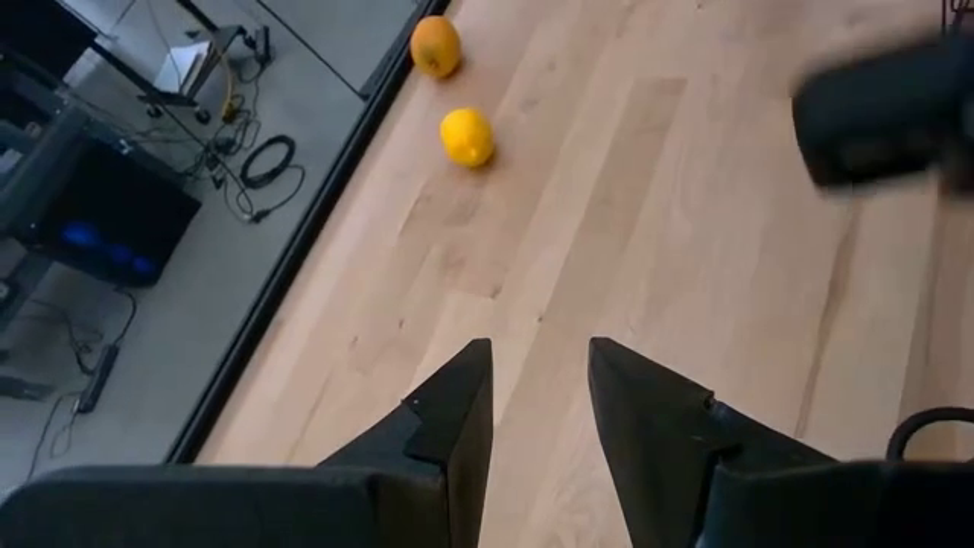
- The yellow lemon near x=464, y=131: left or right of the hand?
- Hmm, left.
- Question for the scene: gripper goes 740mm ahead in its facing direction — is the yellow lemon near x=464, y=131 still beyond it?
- Nope.
